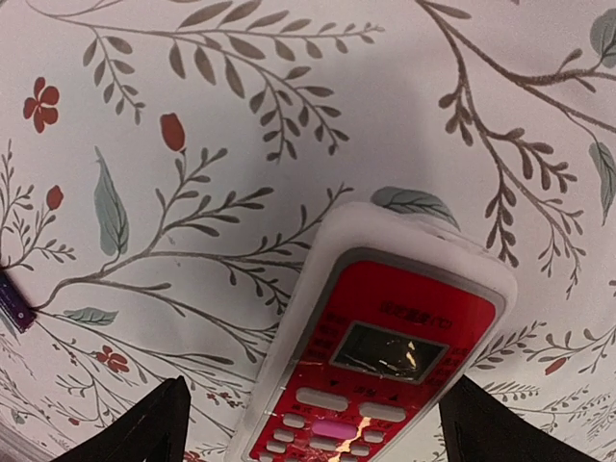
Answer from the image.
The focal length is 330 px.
Quick one: depth of pixel 225,110? Depth: 2.8 in.
How far off is pixel 397,328 from whoever took this picture? Depth: 2.8 in.
How far is pixel 397,328 to pixel 102,218? Straight line: 3.4 in.
In this picture, how far from the camera is pixel 294,144? About 2.9 in from the camera.
Determine the distance from pixel 179,356 to pixel 371,286. Around 3.0 in.
Say how much deeper pixel 179,356 sits than pixel 205,96. 1.3 in, approximately.
Give me the range from the camera to pixel 371,286. It's 2.6 in away.
Checking: how far is pixel 102,218 from my camera right now? 3.3 in or so.
